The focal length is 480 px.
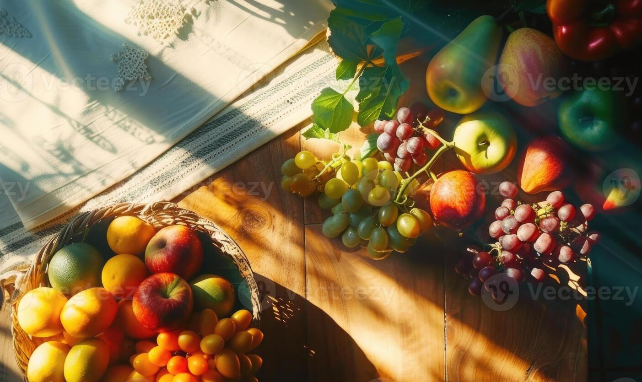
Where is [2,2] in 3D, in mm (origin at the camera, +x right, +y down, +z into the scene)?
(-713, -420, 1100)

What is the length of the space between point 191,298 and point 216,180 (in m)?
0.31

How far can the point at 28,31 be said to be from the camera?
111cm

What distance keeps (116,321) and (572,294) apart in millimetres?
983

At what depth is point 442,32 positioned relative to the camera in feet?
3.31

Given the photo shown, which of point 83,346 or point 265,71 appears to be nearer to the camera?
point 83,346

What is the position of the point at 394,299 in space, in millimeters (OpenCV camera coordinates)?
(168, 249, 1097)

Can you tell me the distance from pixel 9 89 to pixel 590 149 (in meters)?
1.26

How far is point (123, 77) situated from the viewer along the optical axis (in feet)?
3.61

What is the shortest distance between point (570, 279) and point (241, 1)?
0.98 metres

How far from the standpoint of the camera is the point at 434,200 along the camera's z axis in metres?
1.01

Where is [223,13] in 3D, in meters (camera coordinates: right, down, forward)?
(-0.22, -0.40, 1.10)

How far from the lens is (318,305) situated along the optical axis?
3.58ft

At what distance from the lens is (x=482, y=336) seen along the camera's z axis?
110cm

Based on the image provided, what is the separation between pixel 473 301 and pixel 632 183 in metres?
0.41

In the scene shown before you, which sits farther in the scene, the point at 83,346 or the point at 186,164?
the point at 186,164

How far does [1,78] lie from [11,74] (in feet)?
0.08

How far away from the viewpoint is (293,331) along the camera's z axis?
108cm

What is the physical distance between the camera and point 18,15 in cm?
111

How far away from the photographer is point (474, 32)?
93 cm
